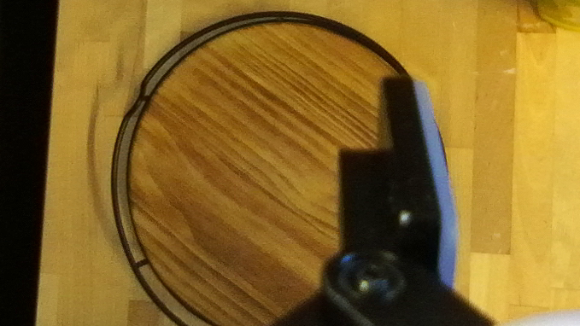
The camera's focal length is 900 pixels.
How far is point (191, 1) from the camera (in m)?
0.695
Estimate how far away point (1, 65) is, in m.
0.920
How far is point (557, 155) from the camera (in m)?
0.645
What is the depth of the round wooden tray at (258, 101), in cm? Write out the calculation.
Physical span ≈ 24.1 cm
Edge pixels: (175, 322), (297, 13)
Apparent span = sqrt((297 - 175)^2 + (322 - 13)^2) = 332 px
Depth = focal length * physical span / apparent span = 900 * 24.1 / 332 = 65.3 cm
